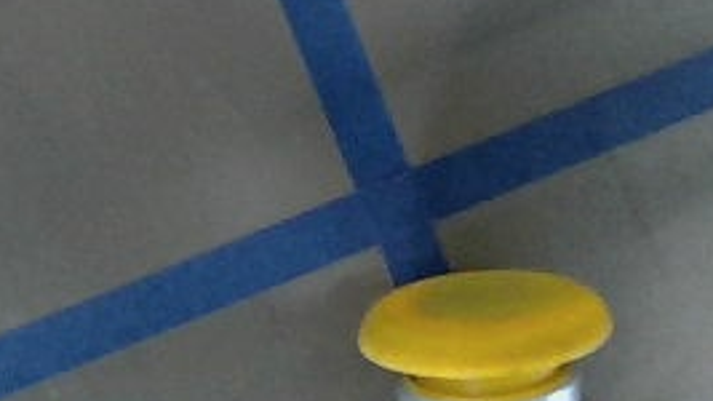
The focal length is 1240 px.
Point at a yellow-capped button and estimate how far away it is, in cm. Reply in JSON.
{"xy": [473, 335], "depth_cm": 18.3}
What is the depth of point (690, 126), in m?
0.215
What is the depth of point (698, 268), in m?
0.219
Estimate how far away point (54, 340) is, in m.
0.208
